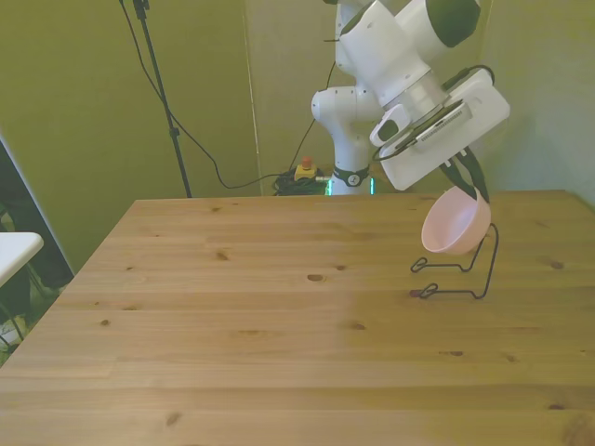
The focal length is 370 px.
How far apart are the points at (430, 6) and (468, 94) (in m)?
0.135
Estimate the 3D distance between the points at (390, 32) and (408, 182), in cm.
21.7
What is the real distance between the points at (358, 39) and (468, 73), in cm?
16.9
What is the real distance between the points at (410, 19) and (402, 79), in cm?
10.9
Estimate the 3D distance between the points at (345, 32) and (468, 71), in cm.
18.6
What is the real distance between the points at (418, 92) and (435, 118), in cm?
4.7
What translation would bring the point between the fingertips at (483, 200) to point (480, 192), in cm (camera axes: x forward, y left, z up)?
-0.4, 0.8, 1.2
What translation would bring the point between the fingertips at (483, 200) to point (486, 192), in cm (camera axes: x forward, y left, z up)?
-1.4, 0.3, 1.1
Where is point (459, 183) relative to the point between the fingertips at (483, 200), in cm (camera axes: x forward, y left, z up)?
-1.3, 4.4, 2.5
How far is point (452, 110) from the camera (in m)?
0.540
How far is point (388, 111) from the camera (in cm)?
54.9
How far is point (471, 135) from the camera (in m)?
0.545
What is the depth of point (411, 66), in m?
0.514
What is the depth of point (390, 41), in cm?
50.3
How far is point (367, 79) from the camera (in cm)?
53.7
